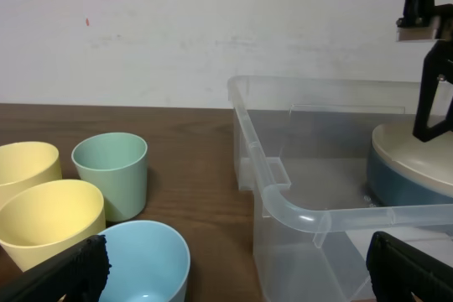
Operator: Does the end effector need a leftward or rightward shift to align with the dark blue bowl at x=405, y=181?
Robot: right
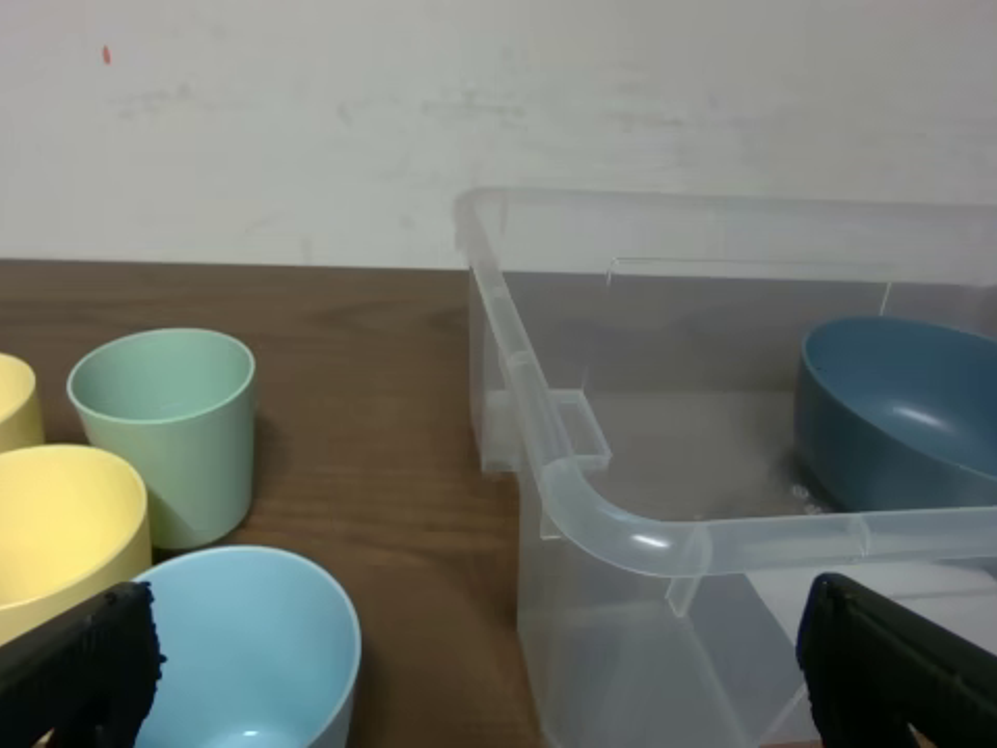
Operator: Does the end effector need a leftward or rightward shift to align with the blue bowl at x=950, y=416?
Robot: right
